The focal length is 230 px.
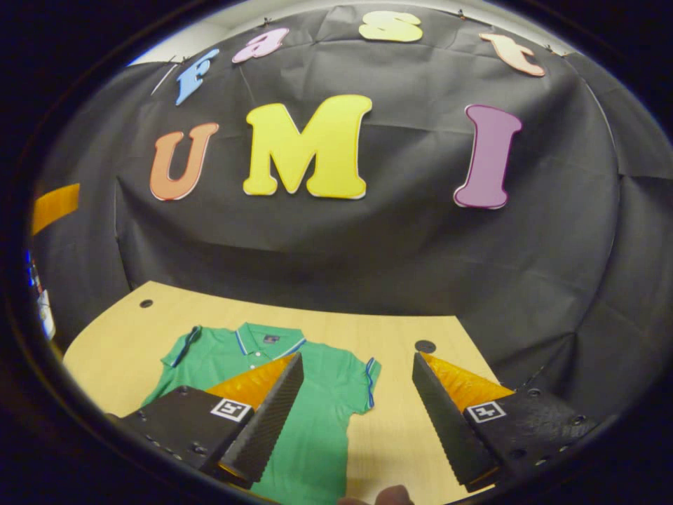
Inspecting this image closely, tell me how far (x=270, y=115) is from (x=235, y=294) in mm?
636

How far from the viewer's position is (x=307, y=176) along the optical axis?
0.53m

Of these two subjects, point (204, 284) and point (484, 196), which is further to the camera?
point (204, 284)

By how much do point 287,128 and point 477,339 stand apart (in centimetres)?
88.1

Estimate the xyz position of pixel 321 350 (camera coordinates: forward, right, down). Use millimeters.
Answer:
(446, -37, 240)

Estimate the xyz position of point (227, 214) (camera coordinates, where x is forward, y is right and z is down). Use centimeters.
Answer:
(60.1, -32.5, -12.8)

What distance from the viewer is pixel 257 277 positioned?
2.137 feet

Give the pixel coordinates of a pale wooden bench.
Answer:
[120, 351]

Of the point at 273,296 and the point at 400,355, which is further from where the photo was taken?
the point at 273,296

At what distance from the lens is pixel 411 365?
39.9 centimetres

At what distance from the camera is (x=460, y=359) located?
398mm

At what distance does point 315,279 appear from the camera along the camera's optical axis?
623 mm

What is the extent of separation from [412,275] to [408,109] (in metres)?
0.50

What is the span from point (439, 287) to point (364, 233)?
0.895 feet

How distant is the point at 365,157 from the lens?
0.48m

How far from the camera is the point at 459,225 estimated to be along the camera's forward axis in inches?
19.73

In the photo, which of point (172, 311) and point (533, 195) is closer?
point (533, 195)

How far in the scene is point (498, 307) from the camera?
51.1 centimetres
